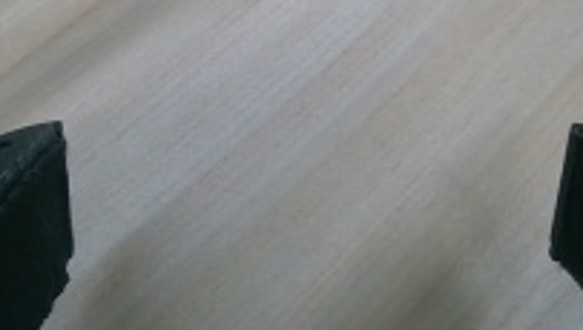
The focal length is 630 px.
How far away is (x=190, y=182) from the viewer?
0.13 m

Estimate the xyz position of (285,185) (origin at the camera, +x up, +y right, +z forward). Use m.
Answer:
(-0.004, -0.001, 0.127)

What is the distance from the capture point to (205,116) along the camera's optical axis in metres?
0.13

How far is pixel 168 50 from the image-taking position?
13.6 centimetres

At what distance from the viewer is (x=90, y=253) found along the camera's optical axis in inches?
4.69

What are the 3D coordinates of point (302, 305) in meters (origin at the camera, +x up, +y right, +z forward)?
(-0.026, 0.002, 0.119)

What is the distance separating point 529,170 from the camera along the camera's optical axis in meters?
0.13

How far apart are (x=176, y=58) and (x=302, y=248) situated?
50 mm

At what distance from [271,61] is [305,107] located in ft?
0.04

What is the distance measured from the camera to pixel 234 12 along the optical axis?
141mm

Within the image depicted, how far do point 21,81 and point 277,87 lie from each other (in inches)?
2.17

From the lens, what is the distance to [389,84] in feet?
0.45

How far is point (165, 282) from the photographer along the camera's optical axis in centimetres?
11.9

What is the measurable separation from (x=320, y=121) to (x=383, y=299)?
0.04 meters

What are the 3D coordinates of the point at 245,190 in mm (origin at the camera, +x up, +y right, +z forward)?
(-5, -9, 126)

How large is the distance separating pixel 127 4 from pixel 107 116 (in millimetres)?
29

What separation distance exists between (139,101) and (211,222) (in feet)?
0.10

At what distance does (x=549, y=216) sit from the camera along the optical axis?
0.425 feet
